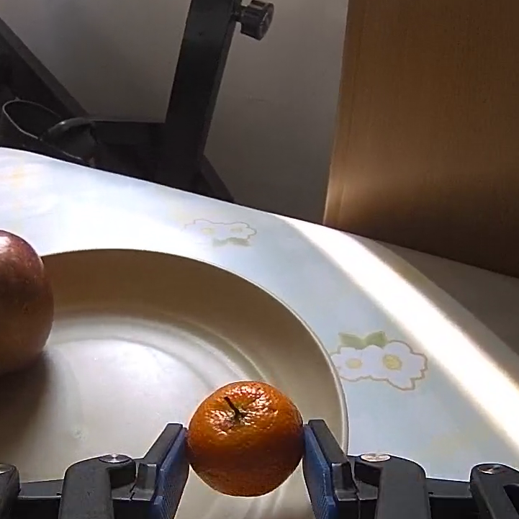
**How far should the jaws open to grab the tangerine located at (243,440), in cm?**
2.7 cm.

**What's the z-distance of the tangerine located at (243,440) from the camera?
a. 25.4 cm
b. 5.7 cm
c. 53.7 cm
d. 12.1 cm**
d

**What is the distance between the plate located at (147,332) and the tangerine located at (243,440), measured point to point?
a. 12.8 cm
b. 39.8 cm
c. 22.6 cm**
a

